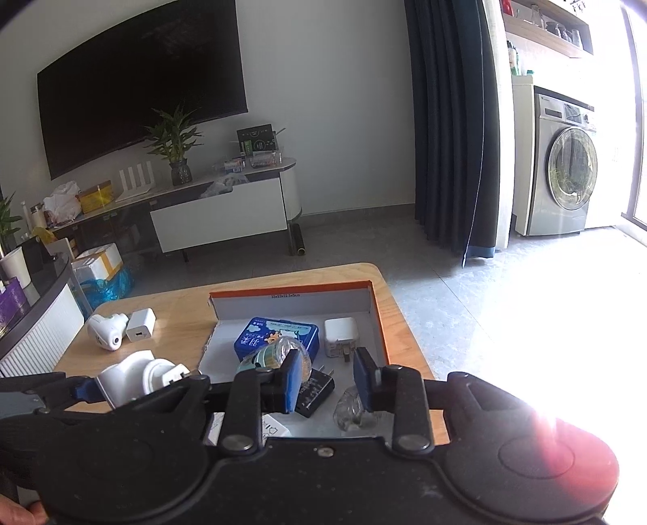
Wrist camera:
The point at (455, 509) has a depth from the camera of 1.4in.
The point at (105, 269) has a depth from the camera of 43.6in.
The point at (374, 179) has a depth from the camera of 62.3in.
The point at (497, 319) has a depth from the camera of 35.2in.
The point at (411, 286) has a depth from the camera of 43.8in.
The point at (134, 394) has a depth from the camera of 5.7in.
